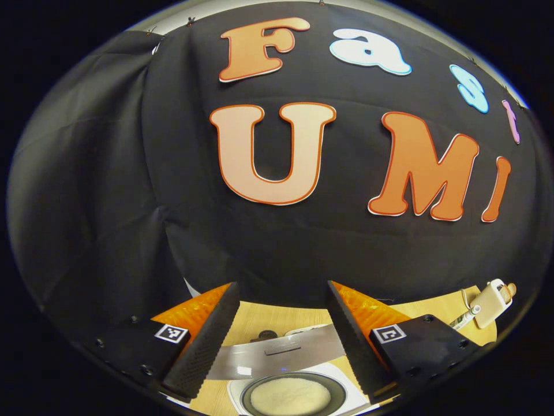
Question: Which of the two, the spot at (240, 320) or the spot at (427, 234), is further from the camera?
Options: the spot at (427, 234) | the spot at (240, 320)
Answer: the spot at (240, 320)

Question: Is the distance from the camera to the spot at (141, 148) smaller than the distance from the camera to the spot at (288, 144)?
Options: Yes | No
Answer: No

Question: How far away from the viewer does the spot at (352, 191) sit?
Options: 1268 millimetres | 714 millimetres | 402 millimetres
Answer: 402 millimetres

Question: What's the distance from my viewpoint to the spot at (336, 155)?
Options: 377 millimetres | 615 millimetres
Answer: 377 millimetres

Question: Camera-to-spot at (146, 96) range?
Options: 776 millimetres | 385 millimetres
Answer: 385 millimetres

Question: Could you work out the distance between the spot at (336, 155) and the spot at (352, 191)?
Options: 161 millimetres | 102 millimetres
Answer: 102 millimetres

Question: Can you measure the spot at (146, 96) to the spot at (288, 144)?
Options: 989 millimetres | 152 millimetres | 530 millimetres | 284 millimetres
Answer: 530 millimetres

